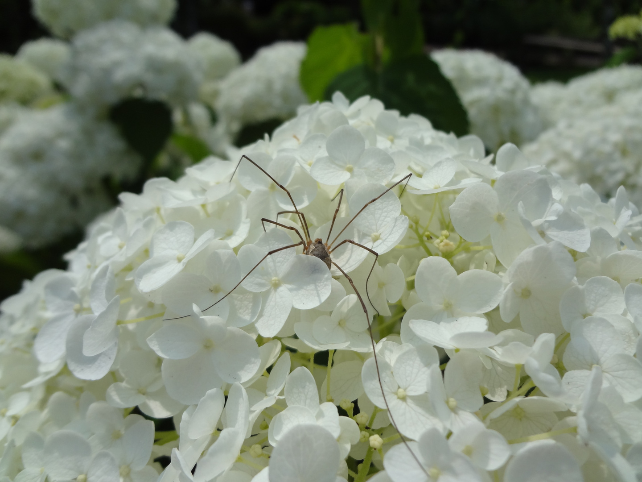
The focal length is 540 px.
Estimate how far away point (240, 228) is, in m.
0.23
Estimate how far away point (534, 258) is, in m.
0.20
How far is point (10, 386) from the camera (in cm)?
25.2
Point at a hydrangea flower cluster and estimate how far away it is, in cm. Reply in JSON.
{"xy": [130, 65], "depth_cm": 51.1}
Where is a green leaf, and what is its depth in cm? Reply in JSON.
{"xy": [408, 91], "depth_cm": 39.6}
